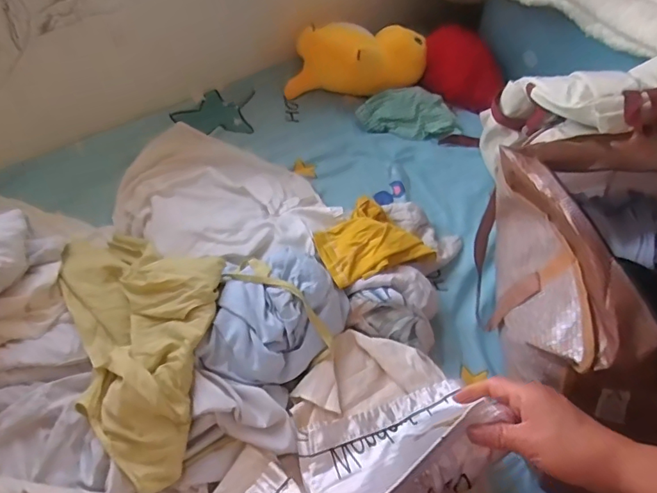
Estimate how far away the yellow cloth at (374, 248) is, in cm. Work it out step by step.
Opposite edges: (334, 283), (433, 249)
True size ≈ 19.3 cm
Size in pixels = √((433 - 334)² + (283 - 249)²) = 105 px
Focal length ≈ 490 px
Depth = focal length · true size / size in pixels = 490 · 19.3 / 105 = 90.1 cm
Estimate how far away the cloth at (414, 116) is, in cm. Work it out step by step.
Opposite edges: (357, 119), (453, 111)
True size ≈ 23.1 cm
Size in pixels = √((453 - 357)² + (119 - 111)²) = 96 px
Depth = focal length · true size / size in pixels = 490 · 23.1 / 96 = 117.9 cm
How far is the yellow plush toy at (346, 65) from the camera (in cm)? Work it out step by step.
Opposite edges: (287, 82), (423, 75)
True size ≈ 33.5 cm
Size in pixels = √((423 - 287)² + (82 - 75)²) = 136 px
Depth = focal length · true size / size in pixels = 490 · 33.5 / 136 = 120.7 cm
